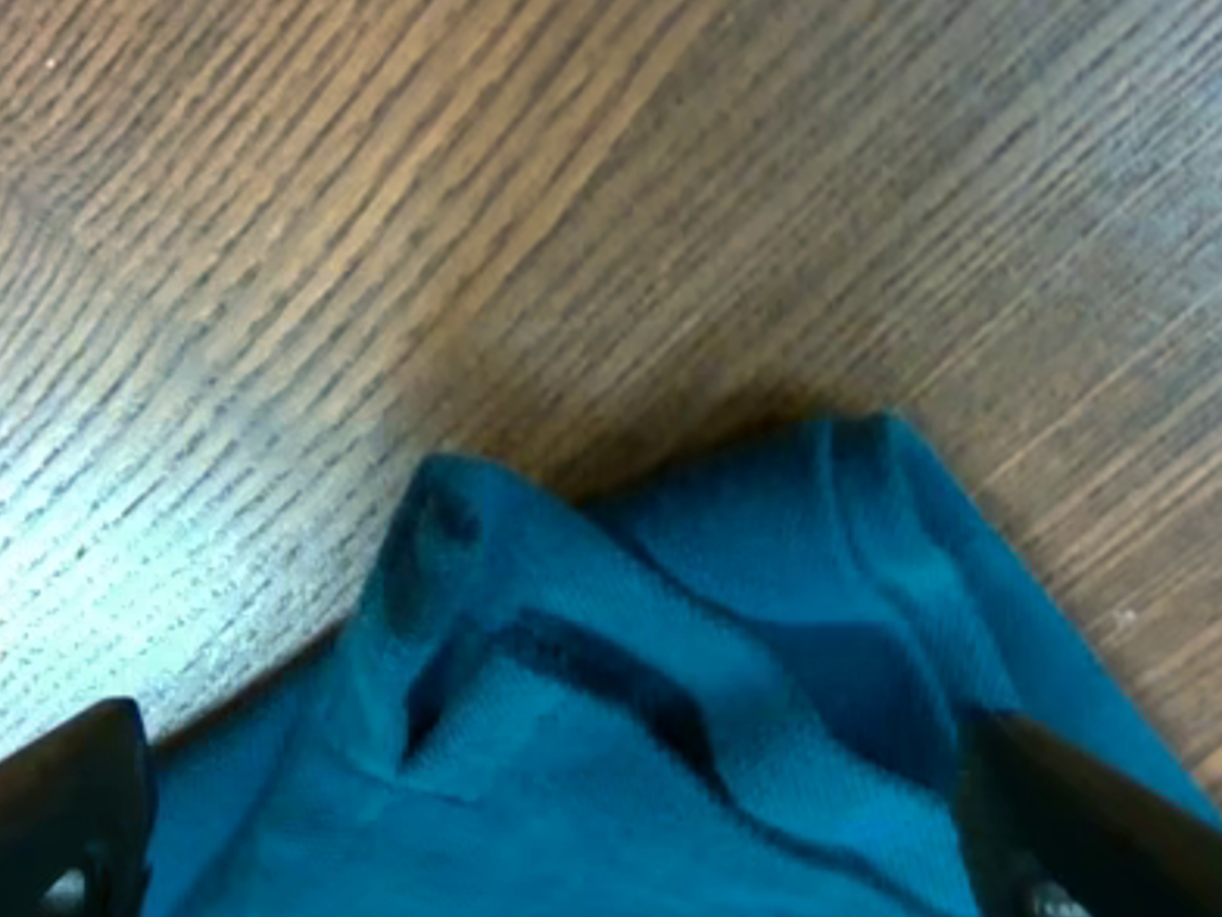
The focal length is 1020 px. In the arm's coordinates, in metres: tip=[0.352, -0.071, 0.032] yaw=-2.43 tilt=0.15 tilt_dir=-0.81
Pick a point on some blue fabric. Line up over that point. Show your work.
Blue fabric: pixel (606, 743)
Going straight down, the gripper lands at: (575, 610)
Error right in the image ~ 0.004 m
Error up in the image ~ -0.018 m
Image right, in the arm's axes = (cos(yaw), sin(yaw)) = (cos(-2.43), sin(-2.43)) = (-0.757, -0.653)
Image up, in the arm's axes = (-sin(yaw), cos(yaw)) = (0.653, -0.757)
Move = error right * image right + error up * image up = 0.004 * (-0.757, -0.653) + (-0.018) * (0.653, -0.757) = (-0.015, 0.011) m
New position = tip + move = (0.352, -0.071) + (-0.015, 0.011) = (0.337, -0.060) m
Length of the move = sqrt((-0.015)**2 + 0.011**2) = 0.019 m
Lined up already (within 0.02 m)? 0.019 < 0.02, so yes
